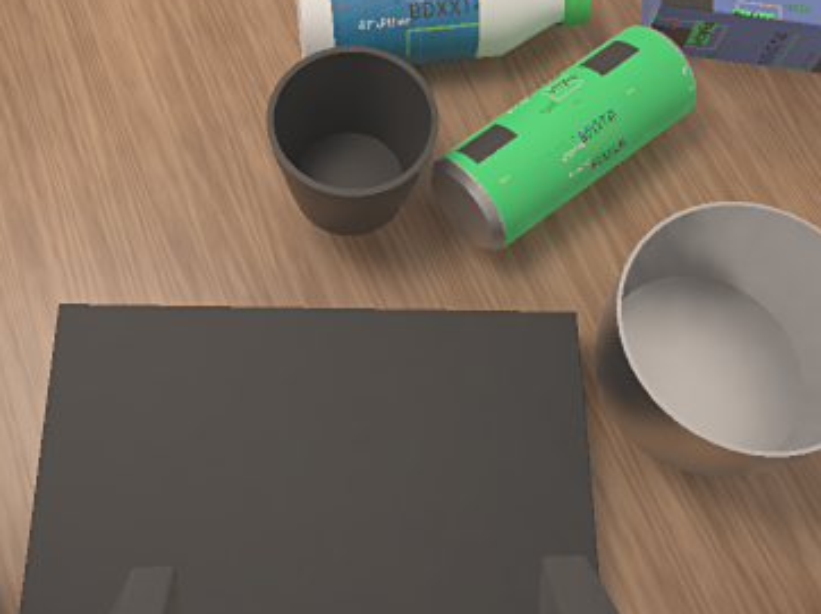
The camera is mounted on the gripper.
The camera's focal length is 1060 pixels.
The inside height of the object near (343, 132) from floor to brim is 2.4 inches.
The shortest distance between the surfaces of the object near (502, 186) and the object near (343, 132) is 0.2 inches.
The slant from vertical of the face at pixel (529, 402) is 90 degrees.
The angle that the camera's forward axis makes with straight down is 20 degrees.
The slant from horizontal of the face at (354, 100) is 81 degrees.
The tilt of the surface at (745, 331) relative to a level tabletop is 0 degrees.
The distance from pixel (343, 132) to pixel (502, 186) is 4.0 inches.
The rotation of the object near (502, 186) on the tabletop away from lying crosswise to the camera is 39 degrees.
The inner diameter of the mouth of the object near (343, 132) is 2.9 inches.
